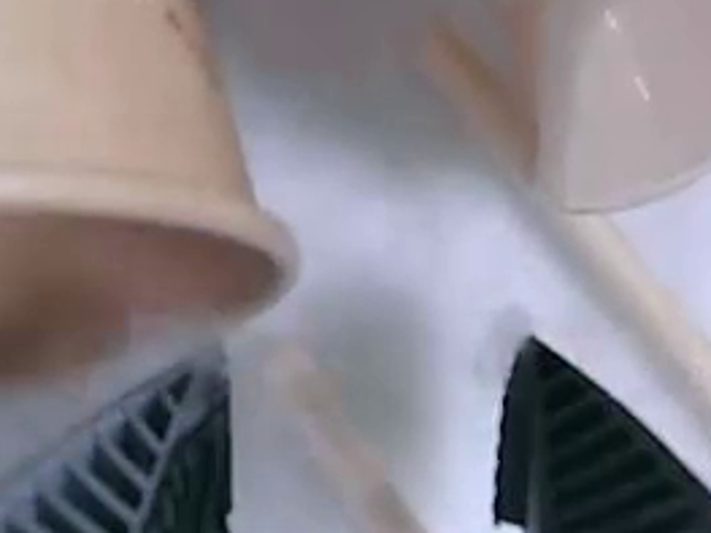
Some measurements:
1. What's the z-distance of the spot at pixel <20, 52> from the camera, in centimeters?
Roughly 8.0cm.
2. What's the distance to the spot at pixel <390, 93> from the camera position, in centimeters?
Roughly 14.8cm.
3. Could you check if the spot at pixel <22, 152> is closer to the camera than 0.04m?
No.
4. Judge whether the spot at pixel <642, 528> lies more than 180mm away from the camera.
No.
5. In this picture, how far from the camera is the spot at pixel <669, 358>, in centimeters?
Roughly 14.3cm.
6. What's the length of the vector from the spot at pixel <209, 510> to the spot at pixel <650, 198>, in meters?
Roughly 0.063m.
